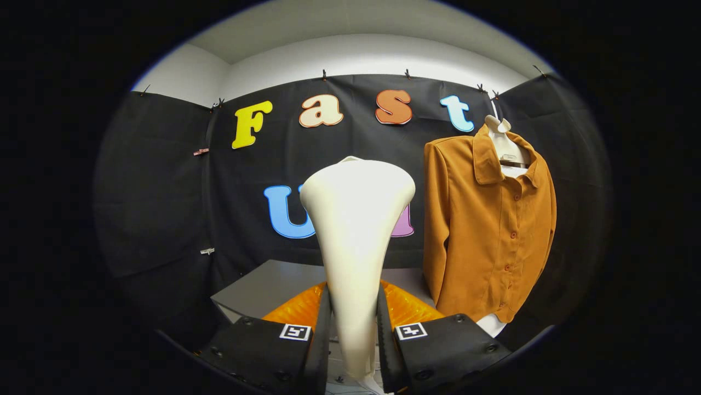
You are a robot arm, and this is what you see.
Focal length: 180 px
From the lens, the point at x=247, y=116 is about 834 mm away.
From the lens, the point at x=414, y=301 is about 96 mm away.
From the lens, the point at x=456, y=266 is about 321 mm away.
